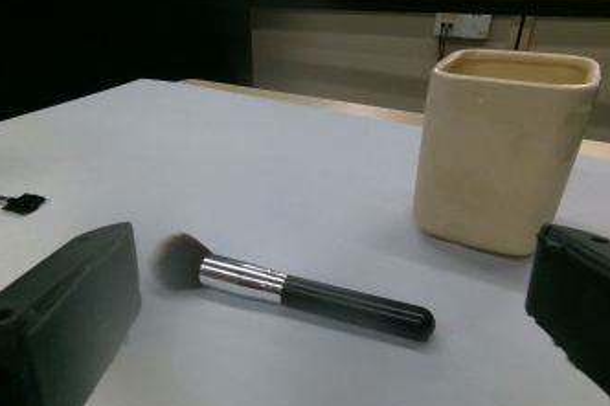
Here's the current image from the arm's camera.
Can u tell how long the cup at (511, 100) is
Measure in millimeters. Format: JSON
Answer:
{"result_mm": 131}
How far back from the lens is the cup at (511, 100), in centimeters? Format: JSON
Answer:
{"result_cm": 20}
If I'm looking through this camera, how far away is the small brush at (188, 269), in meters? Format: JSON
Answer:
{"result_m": 0.23}
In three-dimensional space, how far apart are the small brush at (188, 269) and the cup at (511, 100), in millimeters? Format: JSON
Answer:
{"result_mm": 196}
